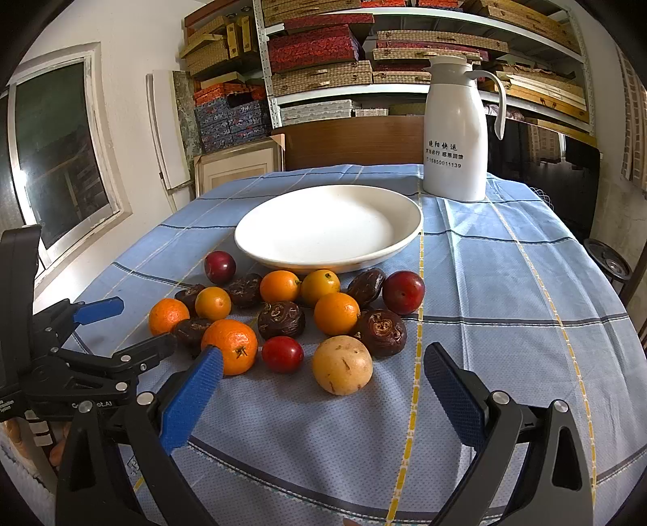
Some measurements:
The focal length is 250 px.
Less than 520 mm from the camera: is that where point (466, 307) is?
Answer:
Yep
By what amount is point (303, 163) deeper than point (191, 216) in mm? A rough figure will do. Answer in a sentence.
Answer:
In this image, point (303, 163) is behind point (191, 216) by roughly 724 mm.
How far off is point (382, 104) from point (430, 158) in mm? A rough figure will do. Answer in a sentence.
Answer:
Point (430, 158) and point (382, 104) are 977 mm apart.
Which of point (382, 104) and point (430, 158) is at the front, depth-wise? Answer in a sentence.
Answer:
Weighing point (382, 104) against point (430, 158) for camera distance, the nearer is point (430, 158).
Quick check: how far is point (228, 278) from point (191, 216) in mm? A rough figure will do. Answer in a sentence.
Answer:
Point (191, 216) lies at a distance from point (228, 278) of about 368 mm.
